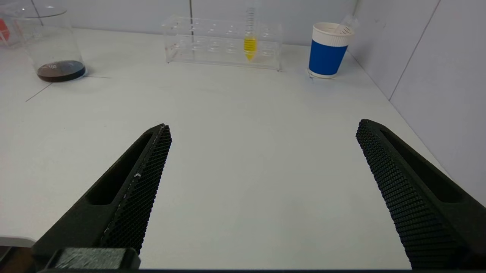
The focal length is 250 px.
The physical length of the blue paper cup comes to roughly 11.1 centimeters.
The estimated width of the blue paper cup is 6.3 centimeters.
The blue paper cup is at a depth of 45.0 centimeters.
